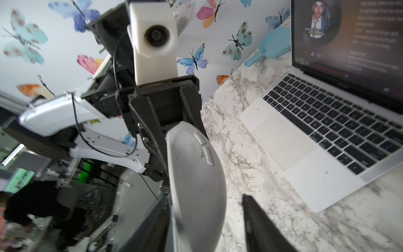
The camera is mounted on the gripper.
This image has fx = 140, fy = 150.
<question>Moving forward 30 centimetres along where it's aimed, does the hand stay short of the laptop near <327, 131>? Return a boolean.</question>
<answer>False</answer>
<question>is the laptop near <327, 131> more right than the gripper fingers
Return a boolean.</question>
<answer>True</answer>
